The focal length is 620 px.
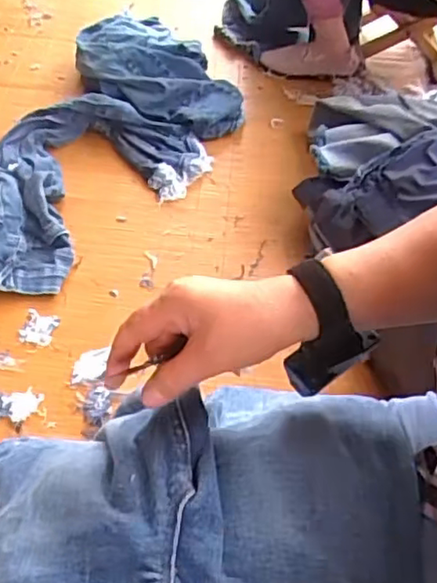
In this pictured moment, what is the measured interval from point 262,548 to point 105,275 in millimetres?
799

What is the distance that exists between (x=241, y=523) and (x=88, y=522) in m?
0.096

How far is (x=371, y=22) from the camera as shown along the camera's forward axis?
1.705m

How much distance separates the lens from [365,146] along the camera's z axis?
3.740 feet

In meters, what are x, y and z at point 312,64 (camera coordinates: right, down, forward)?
(0.245, -0.597, 1.611)

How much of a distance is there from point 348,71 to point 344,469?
4.649 feet

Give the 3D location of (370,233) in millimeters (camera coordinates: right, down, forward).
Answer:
(259, -99, 1065)

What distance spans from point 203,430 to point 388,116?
0.925 meters

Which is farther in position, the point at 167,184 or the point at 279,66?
the point at 279,66

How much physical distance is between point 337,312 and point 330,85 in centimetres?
136.2

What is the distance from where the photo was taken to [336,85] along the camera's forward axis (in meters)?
1.629

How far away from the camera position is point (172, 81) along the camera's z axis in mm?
1438

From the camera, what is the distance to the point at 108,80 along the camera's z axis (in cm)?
141.7

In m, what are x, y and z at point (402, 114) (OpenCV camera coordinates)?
(0.342, -0.332, 1.158)

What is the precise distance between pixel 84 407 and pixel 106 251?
33.8 centimetres

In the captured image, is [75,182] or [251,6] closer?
[75,182]

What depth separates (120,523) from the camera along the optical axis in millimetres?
373

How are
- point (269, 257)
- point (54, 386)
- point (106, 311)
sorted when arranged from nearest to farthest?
1. point (54, 386)
2. point (106, 311)
3. point (269, 257)

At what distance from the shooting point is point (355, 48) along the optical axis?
1603mm

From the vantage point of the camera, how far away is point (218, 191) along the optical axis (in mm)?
1295

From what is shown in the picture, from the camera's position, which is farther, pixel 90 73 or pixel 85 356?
pixel 90 73

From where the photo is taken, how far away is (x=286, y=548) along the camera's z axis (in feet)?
1.293

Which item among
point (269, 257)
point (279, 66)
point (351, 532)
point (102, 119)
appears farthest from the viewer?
point (279, 66)
